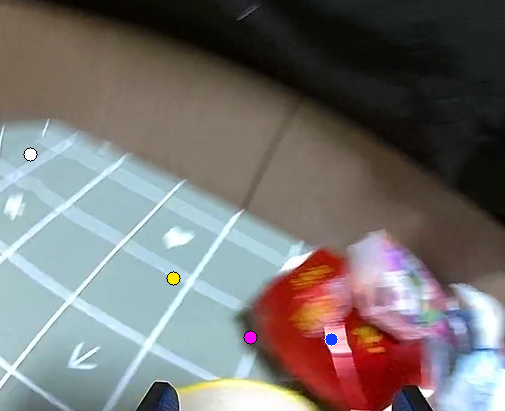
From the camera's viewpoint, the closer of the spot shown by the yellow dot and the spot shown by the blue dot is the spot shown by the blue dot.
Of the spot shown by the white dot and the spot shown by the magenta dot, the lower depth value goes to the spot shown by the magenta dot.
